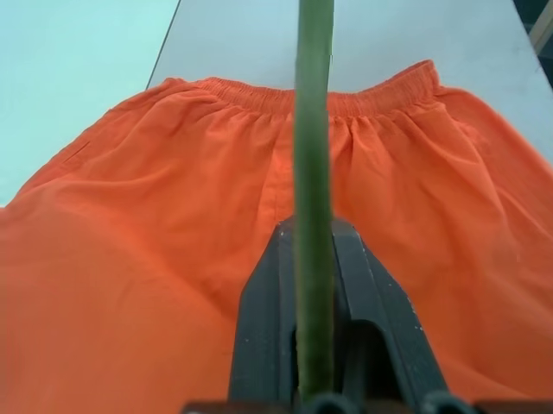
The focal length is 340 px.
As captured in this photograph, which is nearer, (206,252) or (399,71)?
(206,252)

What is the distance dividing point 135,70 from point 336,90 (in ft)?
0.721

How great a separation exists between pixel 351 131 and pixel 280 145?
0.058 meters

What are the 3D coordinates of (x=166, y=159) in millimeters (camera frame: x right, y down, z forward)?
(-93, -42, 284)

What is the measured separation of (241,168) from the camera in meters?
0.268

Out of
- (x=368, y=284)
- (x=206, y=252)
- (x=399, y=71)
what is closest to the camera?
(x=368, y=284)

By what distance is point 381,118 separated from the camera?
11.20 inches

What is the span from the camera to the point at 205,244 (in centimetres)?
24.1

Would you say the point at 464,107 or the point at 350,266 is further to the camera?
the point at 464,107

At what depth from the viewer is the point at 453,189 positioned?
0.777 feet

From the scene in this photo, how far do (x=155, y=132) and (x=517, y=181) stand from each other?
0.945 ft

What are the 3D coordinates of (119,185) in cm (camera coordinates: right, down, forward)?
(-12.4, -1.8, 26.8)

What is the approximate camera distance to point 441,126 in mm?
259

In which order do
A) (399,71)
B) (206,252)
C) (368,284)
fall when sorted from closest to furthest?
(368,284), (206,252), (399,71)

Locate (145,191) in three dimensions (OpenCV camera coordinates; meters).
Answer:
(-0.105, -0.014, 0.271)

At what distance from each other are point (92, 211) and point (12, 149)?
0.150m

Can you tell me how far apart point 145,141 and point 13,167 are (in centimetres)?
13.7

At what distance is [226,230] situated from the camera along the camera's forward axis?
9.57 inches

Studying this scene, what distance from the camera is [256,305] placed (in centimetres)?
6.4

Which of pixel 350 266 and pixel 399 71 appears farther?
pixel 399 71

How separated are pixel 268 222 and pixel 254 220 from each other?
0.012 meters

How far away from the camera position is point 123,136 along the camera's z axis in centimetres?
29.7

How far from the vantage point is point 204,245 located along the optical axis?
0.790ft
